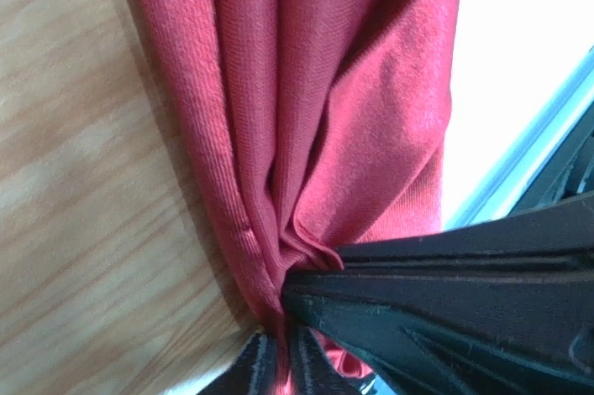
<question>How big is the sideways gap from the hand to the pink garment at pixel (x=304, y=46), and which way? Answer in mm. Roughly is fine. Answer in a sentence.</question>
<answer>That's 4mm right.</answer>
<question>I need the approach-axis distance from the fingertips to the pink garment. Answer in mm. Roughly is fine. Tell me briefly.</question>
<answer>Roughly 19mm ahead of the tips.</answer>
